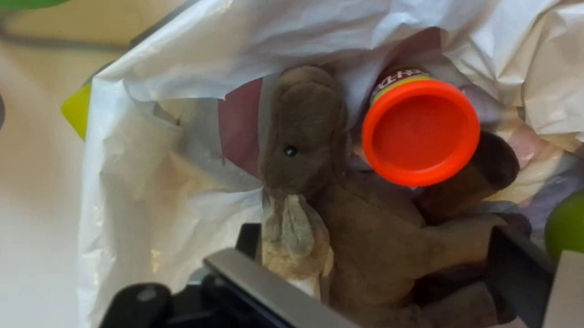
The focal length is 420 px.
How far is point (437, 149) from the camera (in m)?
0.19
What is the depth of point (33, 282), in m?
0.35
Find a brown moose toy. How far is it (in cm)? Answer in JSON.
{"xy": [375, 235], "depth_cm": 22.5}
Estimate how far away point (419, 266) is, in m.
0.23
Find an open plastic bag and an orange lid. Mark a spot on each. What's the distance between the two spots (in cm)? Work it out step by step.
Open plastic bag: at (121, 201), depth ~ 18.8 cm
Orange lid: at (420, 133), depth ~ 19.0 cm
Gap in the image plane ~ 13.7 cm
Depth gap = 19.0 - 18.8 = 0.2 cm
Distance = sqrt(gap in the image plane**2 + depth gap**2) = sqrt(13.7**2 + 0.2**2) = 13.7 cm
